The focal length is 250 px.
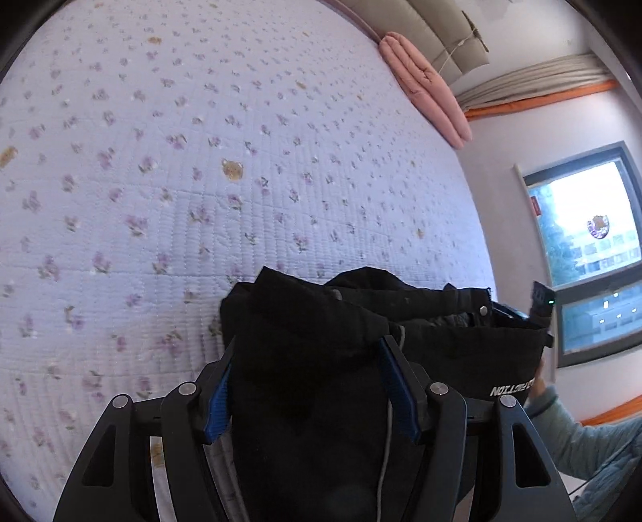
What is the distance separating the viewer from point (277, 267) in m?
0.216

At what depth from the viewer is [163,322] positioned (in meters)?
0.142

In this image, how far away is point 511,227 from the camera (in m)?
1.444

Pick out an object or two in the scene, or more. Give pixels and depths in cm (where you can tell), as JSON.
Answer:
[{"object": "lilac floral quilted bed", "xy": [200, 160], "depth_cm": 18.2}, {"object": "window", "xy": [586, 249]}, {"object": "large black garment", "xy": [361, 345]}]

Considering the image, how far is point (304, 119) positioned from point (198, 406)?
339 millimetres

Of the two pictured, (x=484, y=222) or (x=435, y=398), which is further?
(x=484, y=222)

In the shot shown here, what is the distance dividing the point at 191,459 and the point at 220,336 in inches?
5.13

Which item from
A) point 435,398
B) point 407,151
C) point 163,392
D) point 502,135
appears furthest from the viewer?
point 502,135

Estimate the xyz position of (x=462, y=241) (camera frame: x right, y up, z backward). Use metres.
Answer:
(0.462, 0.099, -0.680)

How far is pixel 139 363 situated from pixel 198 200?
130 mm

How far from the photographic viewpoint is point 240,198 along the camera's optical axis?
0.204m

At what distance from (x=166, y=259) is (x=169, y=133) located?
0.115 m

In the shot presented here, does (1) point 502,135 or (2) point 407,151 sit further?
(1) point 502,135

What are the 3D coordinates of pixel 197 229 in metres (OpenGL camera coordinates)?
(-0.091, 0.034, -0.172)

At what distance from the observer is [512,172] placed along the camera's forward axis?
139.4 cm

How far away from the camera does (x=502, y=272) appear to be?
1.504 metres

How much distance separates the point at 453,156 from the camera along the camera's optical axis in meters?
1.066

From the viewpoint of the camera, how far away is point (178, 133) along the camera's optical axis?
0.558ft
